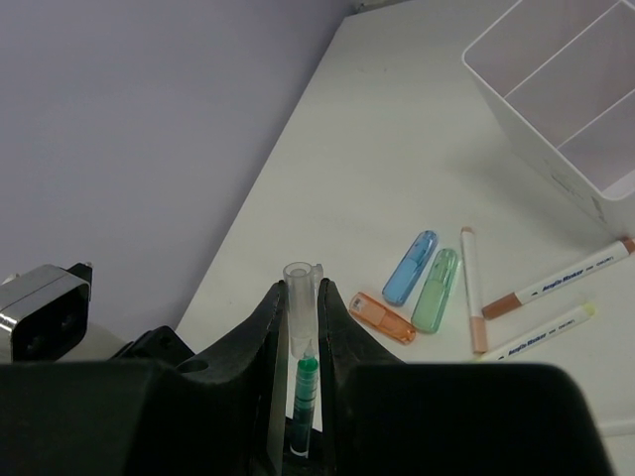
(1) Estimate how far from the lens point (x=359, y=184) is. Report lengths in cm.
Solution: approx. 52 centimetres
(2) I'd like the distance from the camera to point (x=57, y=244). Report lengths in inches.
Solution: approx. 22 inches
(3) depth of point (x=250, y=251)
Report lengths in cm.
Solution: approx. 62 centimetres
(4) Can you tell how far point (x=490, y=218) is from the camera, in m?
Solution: approx. 0.38 metres
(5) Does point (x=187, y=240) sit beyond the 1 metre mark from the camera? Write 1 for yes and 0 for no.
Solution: 0
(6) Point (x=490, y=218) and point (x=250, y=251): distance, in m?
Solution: approx. 0.37 metres
